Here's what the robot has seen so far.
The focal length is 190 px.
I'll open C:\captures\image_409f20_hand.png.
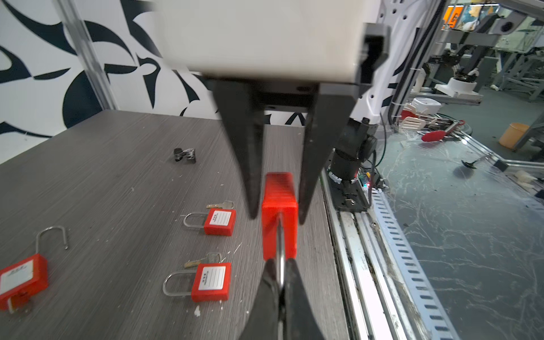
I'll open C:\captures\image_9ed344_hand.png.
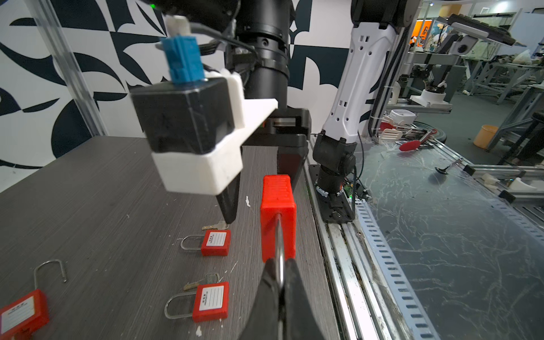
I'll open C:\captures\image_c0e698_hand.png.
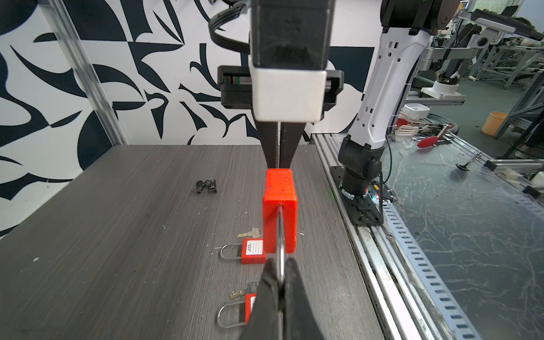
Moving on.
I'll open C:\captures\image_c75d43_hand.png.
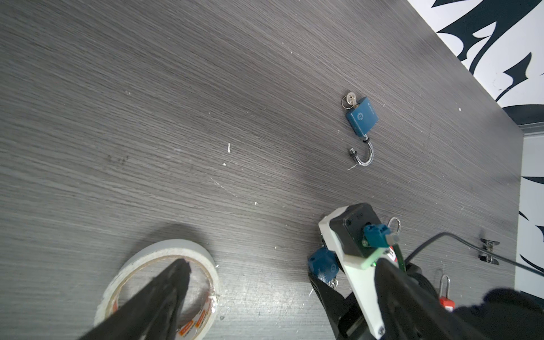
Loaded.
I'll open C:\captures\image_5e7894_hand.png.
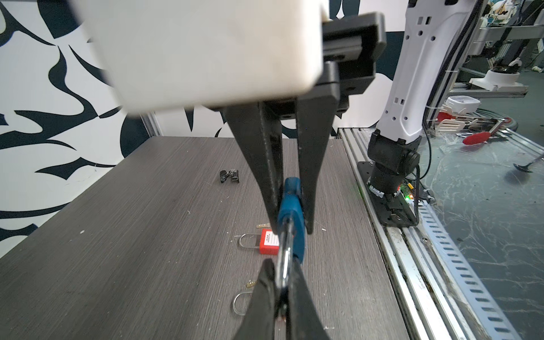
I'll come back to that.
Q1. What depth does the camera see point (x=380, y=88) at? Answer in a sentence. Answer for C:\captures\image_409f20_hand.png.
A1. Seen from the camera, point (x=380, y=88) lies at a depth of 32.8 centimeters.

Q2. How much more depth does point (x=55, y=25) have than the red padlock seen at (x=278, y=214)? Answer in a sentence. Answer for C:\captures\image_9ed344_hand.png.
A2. The camera's distance to point (x=55, y=25) is greater than its distance to the red padlock seen at (x=278, y=214) by 43.6 centimeters.

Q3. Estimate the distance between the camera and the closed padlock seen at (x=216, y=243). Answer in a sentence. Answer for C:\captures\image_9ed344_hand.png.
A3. The distance between the lens and the closed padlock seen at (x=216, y=243) is 33.8 centimeters.

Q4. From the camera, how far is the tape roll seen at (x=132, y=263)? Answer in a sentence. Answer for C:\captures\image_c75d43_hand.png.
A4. From the lens, the tape roll seen at (x=132, y=263) is about 15.5 centimeters away.

